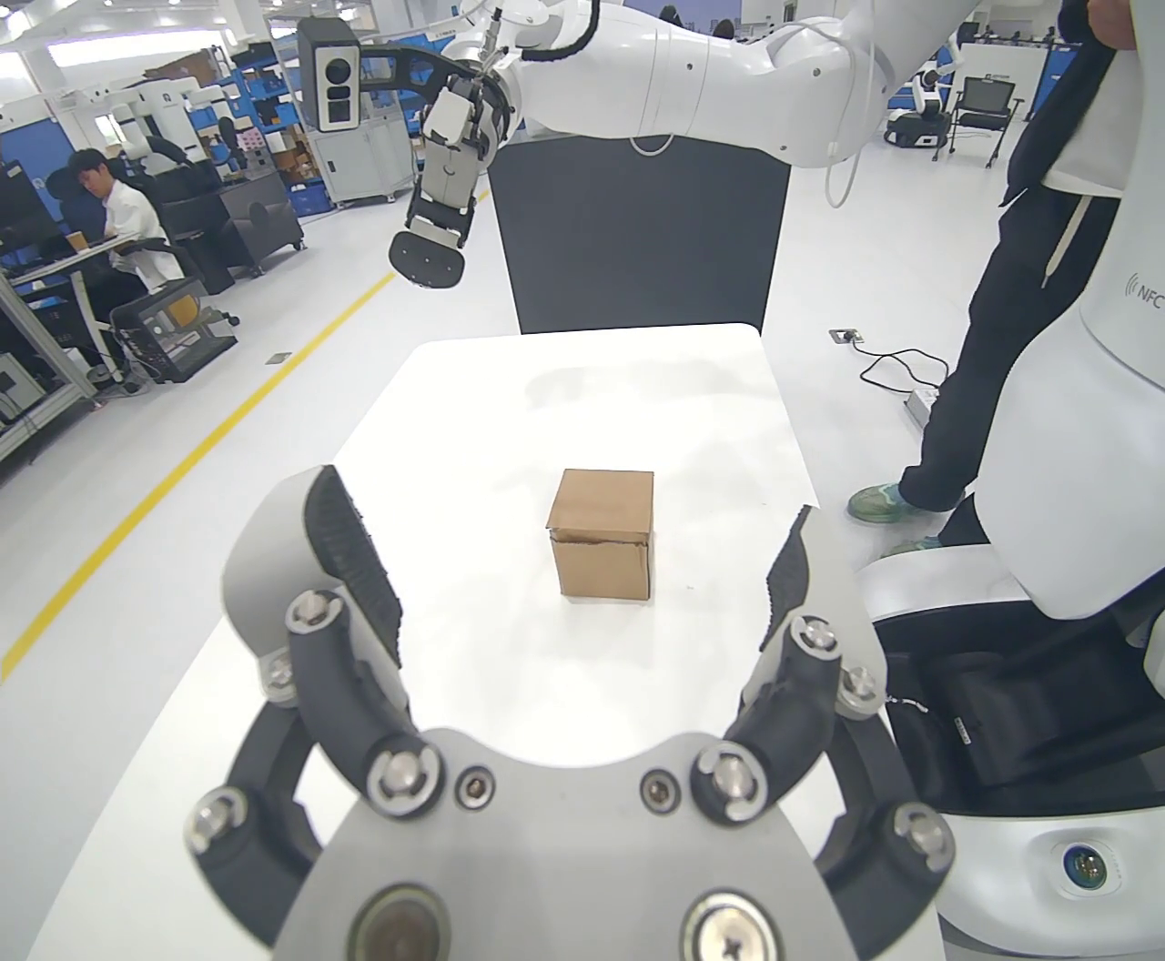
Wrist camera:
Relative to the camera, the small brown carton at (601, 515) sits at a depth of 345 mm.
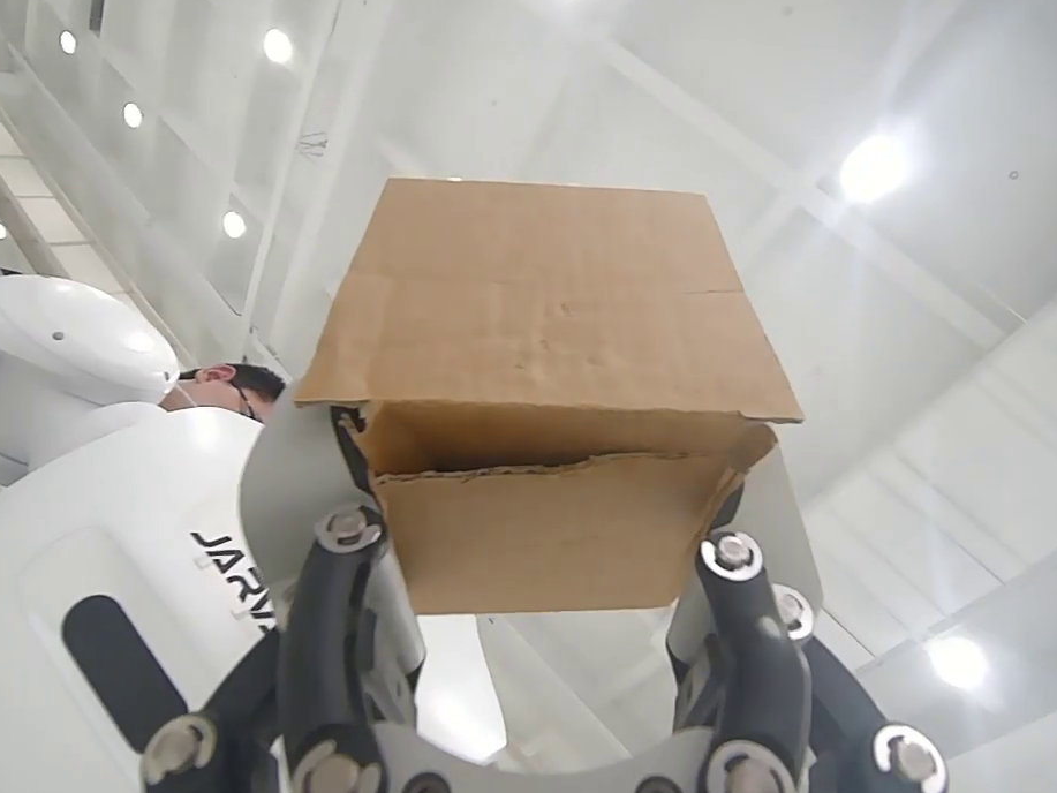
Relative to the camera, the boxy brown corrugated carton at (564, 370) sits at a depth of 98 mm.
